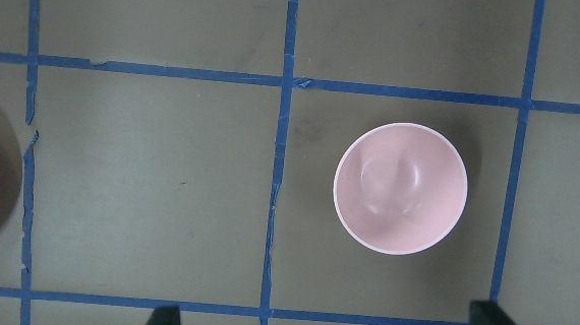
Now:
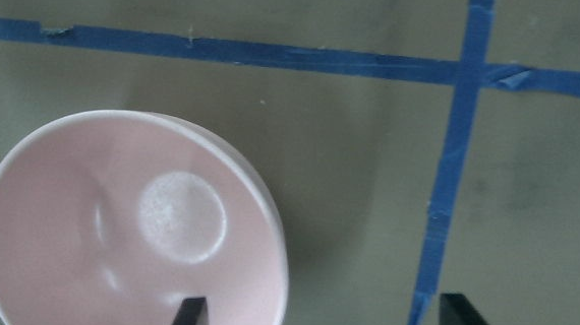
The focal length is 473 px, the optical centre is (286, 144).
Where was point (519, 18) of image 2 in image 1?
[304, 58]
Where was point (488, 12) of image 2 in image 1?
[292, 56]
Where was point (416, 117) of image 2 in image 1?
[266, 101]
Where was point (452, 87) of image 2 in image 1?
[280, 87]
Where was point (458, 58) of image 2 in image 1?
[282, 75]
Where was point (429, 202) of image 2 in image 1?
[275, 139]
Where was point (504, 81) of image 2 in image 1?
[301, 85]
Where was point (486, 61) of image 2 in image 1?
[293, 76]
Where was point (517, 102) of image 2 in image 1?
[307, 93]
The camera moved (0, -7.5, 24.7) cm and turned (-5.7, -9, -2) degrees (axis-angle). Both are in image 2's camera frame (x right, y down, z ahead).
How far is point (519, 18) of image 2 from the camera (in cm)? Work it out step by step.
Same point in image 1: (304, 58)
Lens distortion: small
Corrected for the turn = (304, 58) rotated by (5.7, 9, 2) degrees = (385, 8)
Shift in x = 385 − 519 = -134 px
Pixels from centre = 385 − 286 = 99 px
Depth = (focal length × move right − pixels from centre × move ahead) / shift = (473 × 0 − 99 × 24.7) / (-134) = (0 − 2445.3) / (-134) = -2445.3 / (-134) = 18.2 cm
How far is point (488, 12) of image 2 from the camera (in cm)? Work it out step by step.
Same point in image 1: (292, 56)
Lens distortion: small
Corrected for the turn = (292, 56) rotated by (5.7, 9, 2) degrees = (372, 6)
Shift in x = 372 − 488 = -116 px
Pixels from centre = 372 − 286 = 86 px
Depth = (focal length × move right − pixels from centre × move ahead) / shift = (473 × 0 − 86 × 24.7) / (-116) = (0 − 2124.2) / (-116) = -2124.2 / (-116) = 18.3 cm
